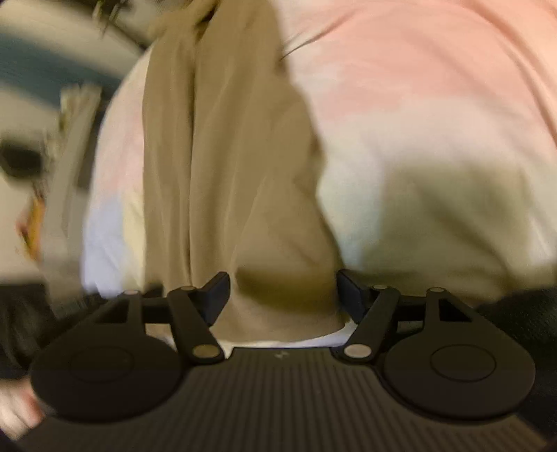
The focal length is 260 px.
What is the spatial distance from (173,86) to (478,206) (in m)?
0.354

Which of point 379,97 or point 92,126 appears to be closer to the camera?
point 379,97

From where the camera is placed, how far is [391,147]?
5.75 inches

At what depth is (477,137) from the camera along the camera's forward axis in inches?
4.58

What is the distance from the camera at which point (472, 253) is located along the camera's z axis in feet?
0.383

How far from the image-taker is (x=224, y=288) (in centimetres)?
12.3

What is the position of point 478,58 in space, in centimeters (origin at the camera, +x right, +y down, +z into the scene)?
(13.1, -10.8, 11.1)

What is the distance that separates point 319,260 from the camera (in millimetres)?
144

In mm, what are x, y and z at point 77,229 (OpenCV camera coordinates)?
(-1054, 57, 1011)

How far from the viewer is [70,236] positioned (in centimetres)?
96.3

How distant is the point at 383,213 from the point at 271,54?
174 mm

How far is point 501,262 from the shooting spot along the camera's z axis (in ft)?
0.345

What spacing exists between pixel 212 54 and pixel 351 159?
239 millimetres

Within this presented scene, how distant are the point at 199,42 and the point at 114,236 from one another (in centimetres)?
33.4

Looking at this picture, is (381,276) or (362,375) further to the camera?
(381,276)

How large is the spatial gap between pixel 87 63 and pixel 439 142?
7.234 feet

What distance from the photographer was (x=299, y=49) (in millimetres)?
196

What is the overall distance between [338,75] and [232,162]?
0.111 meters

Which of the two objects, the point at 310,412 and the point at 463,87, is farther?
the point at 463,87

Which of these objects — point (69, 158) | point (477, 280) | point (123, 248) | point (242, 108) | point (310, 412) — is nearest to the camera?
point (310, 412)

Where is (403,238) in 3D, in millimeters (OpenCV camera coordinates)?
(71, 12, 141)

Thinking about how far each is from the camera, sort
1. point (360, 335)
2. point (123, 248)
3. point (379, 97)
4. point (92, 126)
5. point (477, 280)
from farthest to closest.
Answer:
point (92, 126), point (123, 248), point (379, 97), point (477, 280), point (360, 335)

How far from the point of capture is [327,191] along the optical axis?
0.532 feet
